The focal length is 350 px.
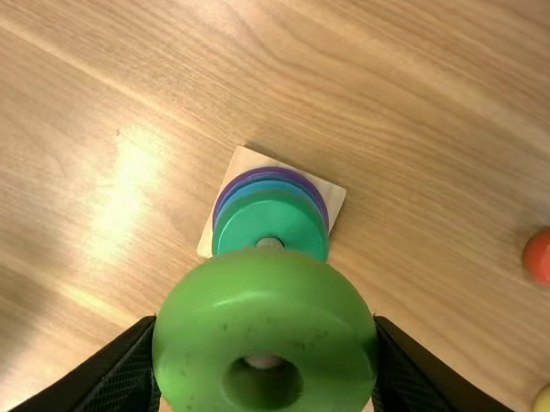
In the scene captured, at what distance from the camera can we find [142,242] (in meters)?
0.272

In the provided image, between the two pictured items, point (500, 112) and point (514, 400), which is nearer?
point (500, 112)

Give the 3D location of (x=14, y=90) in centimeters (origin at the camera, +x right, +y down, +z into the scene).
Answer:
(-19.4, -8.6, 25.4)

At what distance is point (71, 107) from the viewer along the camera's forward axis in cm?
25.6

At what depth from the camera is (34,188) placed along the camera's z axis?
0.265m

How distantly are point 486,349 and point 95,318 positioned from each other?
1.043 feet

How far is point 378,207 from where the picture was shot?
269mm

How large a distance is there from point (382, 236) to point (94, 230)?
0.223 metres

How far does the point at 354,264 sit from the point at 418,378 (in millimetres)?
215

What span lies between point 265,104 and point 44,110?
0.166 metres

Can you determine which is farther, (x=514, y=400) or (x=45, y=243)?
(x=514, y=400)

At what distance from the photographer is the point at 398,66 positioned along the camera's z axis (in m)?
0.254

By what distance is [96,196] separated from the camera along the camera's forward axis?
266mm

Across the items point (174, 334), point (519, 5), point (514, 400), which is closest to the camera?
point (174, 334)

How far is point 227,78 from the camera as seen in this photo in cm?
25.4

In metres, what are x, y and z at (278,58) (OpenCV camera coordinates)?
(0.003, -0.106, 0.253)

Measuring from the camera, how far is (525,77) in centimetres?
25.6

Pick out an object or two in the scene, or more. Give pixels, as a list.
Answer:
- purple ring (324, 208)
- dark green ring (244, 221)
- peg (270, 242)
- light green ring (265, 293)
